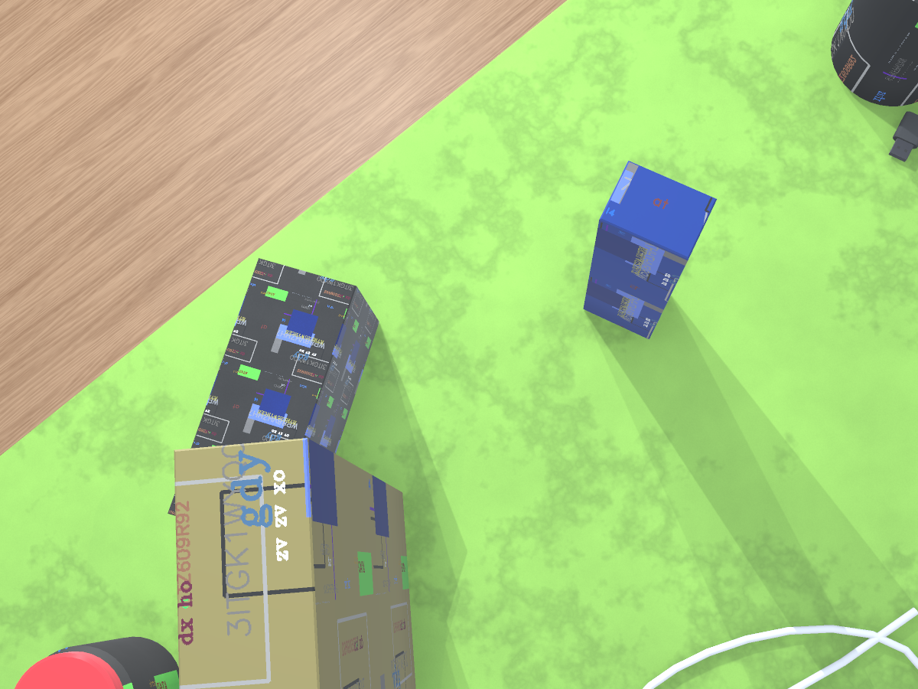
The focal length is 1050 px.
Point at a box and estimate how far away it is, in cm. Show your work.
Location: (643, 247)
Edges: (598, 229), (682, 269)
Size in pixels = √((682 - 598)² + (269 - 229)²) = 93 px
Physical size ≈ 4.9 cm
Distance = focal length × physical size / size in pixels = 1050 × 4.9 / 93 = 55.3 cm
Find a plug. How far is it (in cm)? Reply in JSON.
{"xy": [905, 137], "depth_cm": 72.3}
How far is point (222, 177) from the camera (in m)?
1.670
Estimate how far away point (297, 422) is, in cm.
62.2
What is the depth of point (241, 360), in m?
0.632
